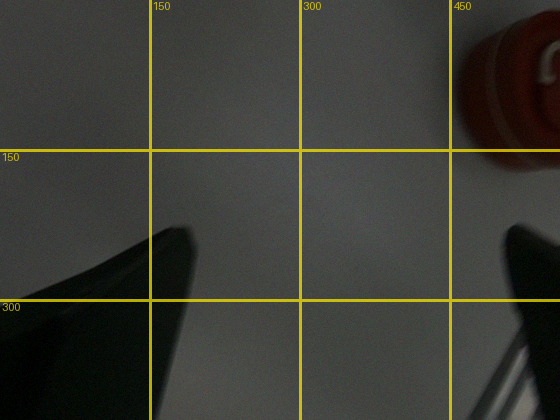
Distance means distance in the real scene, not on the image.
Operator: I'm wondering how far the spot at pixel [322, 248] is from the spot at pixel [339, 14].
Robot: 16.1 centimeters.
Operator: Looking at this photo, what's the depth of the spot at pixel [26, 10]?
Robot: 28.9 centimeters.
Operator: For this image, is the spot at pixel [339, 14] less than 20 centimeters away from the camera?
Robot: Nope.
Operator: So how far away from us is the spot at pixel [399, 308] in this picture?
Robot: 36.7 centimeters.
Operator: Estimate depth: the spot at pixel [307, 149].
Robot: 34.7 centimeters.
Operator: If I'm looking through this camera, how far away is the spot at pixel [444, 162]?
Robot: 39.2 centimeters.
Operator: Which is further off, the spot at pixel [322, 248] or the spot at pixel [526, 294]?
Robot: The spot at pixel [322, 248].
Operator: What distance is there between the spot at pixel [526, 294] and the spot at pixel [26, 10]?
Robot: 28.0 centimeters.
